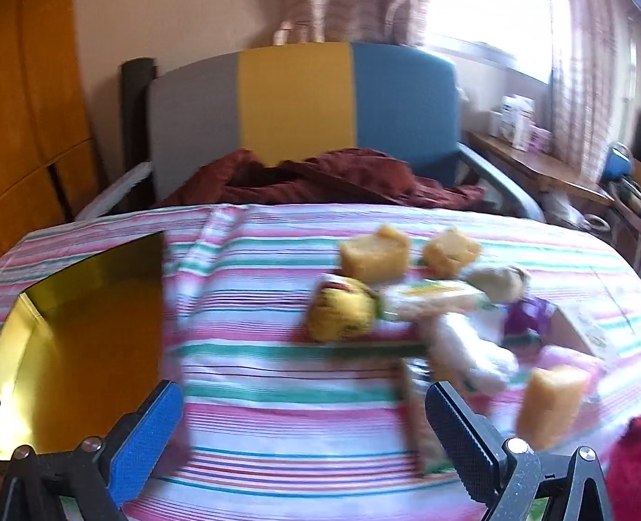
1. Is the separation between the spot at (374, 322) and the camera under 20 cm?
Nope
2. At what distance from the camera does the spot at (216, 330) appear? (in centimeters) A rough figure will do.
~26 cm
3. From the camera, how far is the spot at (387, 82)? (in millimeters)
~817 mm
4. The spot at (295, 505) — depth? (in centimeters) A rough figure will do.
~14 cm
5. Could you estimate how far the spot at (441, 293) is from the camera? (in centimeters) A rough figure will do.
~25 cm
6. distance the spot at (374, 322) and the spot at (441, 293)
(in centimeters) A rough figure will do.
~7 cm
